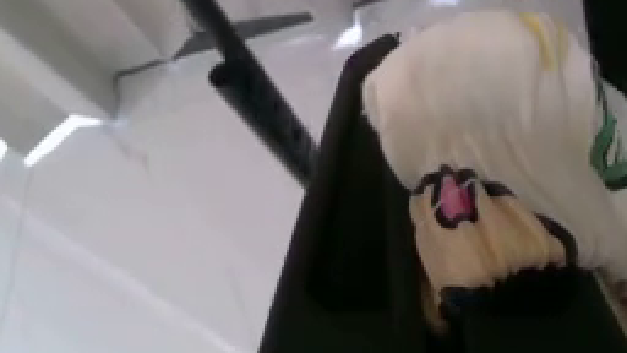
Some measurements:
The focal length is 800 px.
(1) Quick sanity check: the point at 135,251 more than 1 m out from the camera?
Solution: yes
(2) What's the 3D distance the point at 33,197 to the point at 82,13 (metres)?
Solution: 0.4
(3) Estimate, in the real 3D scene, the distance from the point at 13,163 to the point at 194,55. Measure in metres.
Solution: 0.5
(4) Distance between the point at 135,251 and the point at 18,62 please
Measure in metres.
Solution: 0.4
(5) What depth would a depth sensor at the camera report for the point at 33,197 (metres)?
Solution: 1.7
